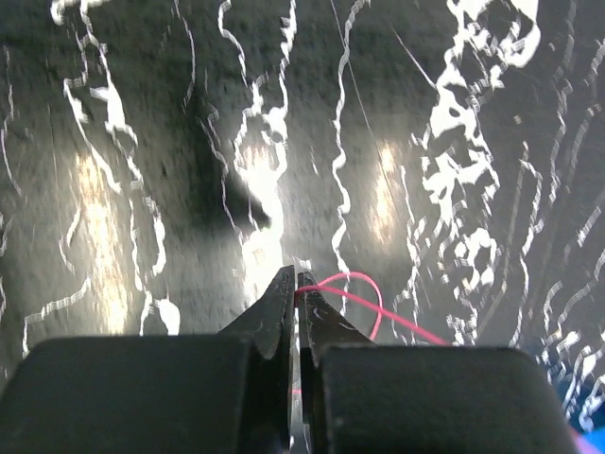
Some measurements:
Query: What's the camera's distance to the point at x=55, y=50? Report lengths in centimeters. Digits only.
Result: 13.1
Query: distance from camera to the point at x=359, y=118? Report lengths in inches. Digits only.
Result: 6.9
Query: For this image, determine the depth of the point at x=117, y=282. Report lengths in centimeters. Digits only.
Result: 16.7
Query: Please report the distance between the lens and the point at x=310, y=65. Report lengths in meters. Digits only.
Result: 0.159
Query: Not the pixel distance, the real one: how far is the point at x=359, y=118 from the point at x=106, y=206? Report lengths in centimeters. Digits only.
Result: 11.9
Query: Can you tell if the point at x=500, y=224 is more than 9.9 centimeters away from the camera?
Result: yes
